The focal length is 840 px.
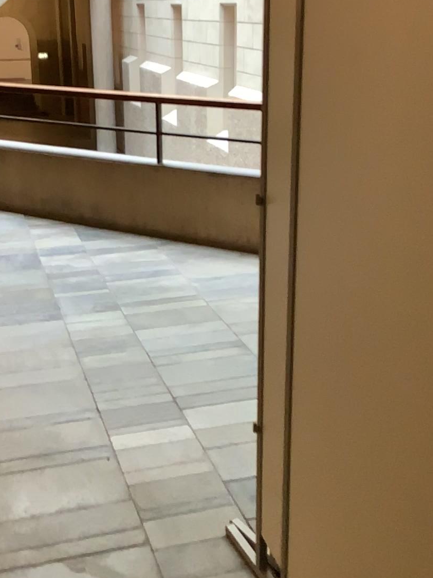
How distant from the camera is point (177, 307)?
4.31 m

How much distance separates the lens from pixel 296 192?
67.7 inches

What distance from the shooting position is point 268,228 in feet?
6.38

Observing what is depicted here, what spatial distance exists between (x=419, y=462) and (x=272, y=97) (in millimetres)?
896

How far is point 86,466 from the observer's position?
2846 mm

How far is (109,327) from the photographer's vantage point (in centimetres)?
406

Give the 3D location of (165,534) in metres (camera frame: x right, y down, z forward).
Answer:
(-0.15, 0.72, 2.48)

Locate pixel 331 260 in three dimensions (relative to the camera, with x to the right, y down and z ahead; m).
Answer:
(0.21, -0.05, 1.52)

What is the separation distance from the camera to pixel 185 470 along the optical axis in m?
2.81

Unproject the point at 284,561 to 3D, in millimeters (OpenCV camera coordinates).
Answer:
(156, 629, 1948)

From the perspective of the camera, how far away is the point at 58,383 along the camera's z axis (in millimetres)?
3476

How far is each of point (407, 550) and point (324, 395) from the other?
37cm

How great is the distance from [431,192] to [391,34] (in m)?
0.25

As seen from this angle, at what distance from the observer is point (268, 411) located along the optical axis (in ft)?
6.66

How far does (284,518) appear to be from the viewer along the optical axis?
193 centimetres
